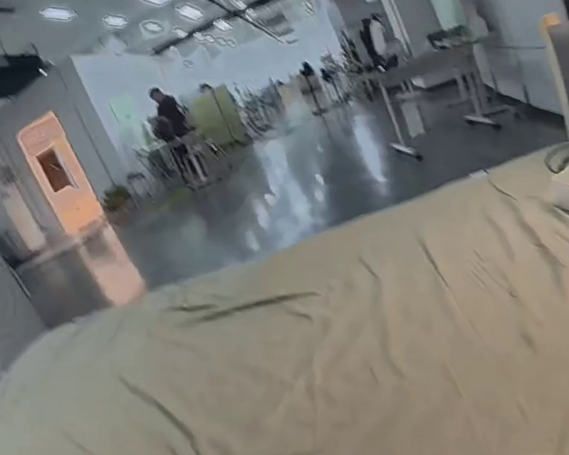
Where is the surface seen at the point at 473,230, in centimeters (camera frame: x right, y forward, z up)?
(41.6, 87.5, 0.0)

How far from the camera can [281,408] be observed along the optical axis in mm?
603

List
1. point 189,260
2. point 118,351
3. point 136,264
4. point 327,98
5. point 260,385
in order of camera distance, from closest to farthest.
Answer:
point 260,385, point 118,351, point 189,260, point 136,264, point 327,98

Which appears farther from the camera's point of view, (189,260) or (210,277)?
(189,260)

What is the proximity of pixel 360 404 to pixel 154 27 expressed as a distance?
787.7 centimetres

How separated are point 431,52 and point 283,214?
5.887 ft

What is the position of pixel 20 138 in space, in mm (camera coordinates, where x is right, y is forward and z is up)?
(-4854, 6742, 1761)

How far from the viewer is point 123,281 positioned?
3.421m

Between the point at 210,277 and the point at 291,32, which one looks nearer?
the point at 210,277

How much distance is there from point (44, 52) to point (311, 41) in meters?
4.713

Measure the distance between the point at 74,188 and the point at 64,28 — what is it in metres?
2.999

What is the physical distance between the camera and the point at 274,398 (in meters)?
0.629

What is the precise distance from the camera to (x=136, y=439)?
639 millimetres

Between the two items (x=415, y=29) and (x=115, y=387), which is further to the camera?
(x=415, y=29)

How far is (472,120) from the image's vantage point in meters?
3.569

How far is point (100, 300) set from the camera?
325.2 centimetres

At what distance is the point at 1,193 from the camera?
21.847 ft

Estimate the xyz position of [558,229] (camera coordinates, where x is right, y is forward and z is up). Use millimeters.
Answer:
(549, 736, 7)

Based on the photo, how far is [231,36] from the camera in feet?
22.389

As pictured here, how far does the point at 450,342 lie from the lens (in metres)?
0.596

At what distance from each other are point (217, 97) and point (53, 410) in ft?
21.216

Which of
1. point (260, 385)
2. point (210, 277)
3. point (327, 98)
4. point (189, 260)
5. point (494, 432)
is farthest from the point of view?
point (327, 98)

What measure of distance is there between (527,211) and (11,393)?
1457 mm
